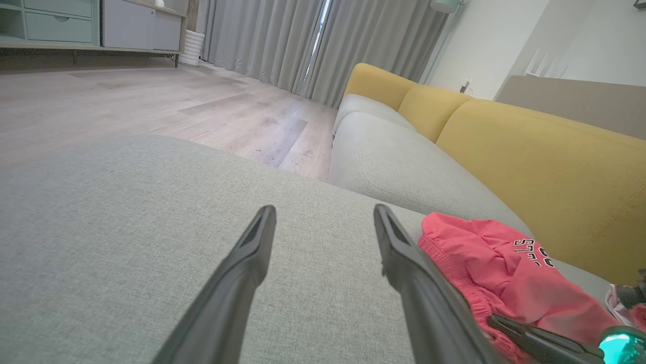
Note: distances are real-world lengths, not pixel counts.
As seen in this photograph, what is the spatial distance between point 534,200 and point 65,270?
3.479 ft

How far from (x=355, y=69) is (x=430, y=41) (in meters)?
1.32

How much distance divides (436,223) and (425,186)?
0.36 m

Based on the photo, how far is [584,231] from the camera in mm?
619

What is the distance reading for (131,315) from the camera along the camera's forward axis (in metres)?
0.15

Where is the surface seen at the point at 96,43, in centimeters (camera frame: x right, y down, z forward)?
(-152.2, -100.8, 155.3)

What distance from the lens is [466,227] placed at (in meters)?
0.36

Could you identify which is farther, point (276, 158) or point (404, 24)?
point (404, 24)

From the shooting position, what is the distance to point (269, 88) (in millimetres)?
3170

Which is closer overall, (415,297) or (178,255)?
(415,297)

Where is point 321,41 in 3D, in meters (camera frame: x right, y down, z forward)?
(-0.029, -2.025, 3.238)

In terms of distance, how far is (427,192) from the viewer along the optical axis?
644 mm

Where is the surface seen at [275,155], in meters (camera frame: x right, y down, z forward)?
(-0.275, -0.214, 1.400)

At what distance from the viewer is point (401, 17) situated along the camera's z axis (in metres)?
3.05

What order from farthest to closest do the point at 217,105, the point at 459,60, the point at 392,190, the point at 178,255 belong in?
1. the point at 459,60
2. the point at 217,105
3. the point at 392,190
4. the point at 178,255

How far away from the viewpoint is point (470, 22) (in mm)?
2357

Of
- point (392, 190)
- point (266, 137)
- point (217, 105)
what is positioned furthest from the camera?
point (217, 105)

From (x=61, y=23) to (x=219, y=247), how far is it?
2.08 metres

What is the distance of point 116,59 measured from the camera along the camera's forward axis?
6.774 ft

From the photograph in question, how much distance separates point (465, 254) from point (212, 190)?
302 millimetres

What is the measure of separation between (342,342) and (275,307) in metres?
0.06

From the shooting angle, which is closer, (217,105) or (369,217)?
(369,217)

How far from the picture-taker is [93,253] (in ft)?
0.60
